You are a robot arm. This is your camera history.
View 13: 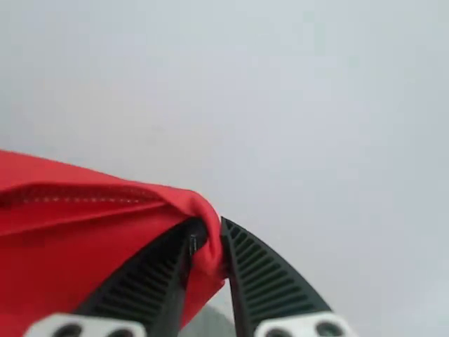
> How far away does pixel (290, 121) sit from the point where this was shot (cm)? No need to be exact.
32
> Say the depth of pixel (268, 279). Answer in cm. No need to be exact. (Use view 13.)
9
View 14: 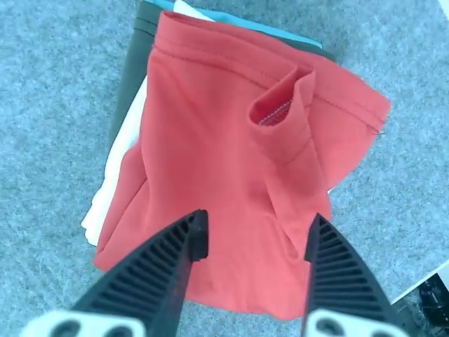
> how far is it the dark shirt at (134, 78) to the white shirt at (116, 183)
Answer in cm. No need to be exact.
7
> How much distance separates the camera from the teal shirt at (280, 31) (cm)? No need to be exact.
25
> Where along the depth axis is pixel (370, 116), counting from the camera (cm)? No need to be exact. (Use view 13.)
32
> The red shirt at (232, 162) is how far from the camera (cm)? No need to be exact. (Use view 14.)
19
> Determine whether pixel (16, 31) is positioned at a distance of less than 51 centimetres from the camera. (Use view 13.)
yes
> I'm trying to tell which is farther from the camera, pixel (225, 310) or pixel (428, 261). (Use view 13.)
pixel (225, 310)
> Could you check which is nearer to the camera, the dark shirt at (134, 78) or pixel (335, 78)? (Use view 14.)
pixel (335, 78)
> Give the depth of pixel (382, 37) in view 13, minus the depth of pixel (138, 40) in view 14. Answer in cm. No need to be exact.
9
